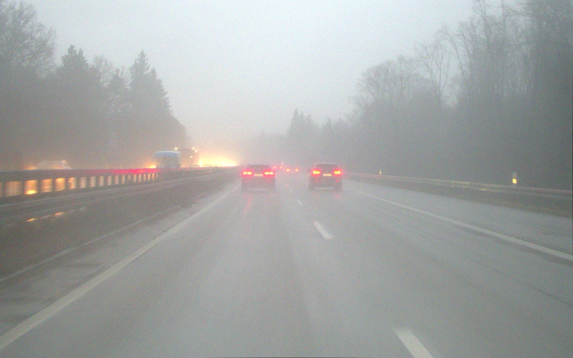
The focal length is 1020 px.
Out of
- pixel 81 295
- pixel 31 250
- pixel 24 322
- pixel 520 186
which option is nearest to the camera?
pixel 24 322

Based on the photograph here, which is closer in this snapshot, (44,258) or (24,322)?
(24,322)

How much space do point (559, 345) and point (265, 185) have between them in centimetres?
4677

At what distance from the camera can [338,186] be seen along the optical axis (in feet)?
197

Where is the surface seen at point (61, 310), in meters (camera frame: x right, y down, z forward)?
(-2.26, 1.36, 10.35)

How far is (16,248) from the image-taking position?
15277mm

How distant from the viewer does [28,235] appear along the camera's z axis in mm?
15943

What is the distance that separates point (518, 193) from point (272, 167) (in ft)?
59.8

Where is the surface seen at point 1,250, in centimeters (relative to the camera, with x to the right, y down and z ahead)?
(-422, 112, 1522)

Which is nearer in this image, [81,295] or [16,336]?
[16,336]

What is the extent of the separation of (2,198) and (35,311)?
7109 millimetres

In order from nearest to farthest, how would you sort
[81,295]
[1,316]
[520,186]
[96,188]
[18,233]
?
1. [1,316]
2. [81,295]
3. [18,233]
4. [96,188]
5. [520,186]

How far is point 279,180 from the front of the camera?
5557 cm

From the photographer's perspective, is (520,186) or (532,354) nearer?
(532,354)

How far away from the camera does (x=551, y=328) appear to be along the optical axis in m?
9.59

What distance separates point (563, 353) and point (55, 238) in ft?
34.4

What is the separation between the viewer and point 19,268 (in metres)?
13.0

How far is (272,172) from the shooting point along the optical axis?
55.7 meters

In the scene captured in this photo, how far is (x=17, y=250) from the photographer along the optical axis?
601 inches

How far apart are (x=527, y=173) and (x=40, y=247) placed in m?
27.8

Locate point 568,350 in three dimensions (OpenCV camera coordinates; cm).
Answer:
(241, 148, 868)

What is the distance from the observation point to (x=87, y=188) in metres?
24.0

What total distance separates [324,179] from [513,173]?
20250 millimetres
